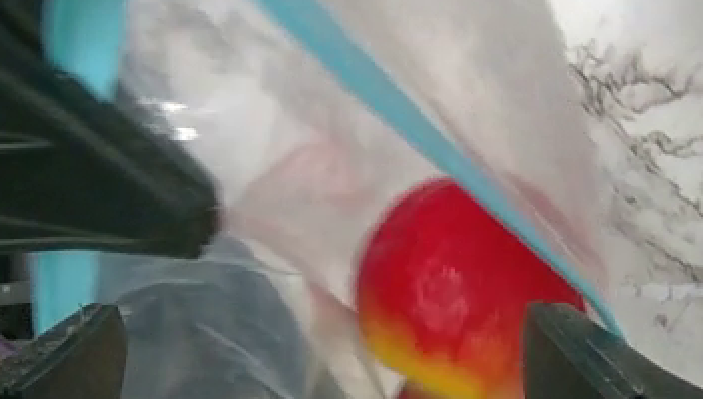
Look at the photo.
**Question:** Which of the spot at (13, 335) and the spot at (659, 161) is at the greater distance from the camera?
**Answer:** the spot at (13, 335)

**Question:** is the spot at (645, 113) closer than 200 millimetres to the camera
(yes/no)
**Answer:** no

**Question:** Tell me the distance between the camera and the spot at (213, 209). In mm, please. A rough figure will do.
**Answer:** 180 millimetres

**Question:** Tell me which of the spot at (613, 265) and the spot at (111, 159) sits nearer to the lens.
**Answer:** the spot at (111, 159)

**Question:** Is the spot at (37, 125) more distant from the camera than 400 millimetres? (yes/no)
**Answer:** no

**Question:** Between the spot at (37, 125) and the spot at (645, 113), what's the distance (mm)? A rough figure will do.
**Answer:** 290 millimetres

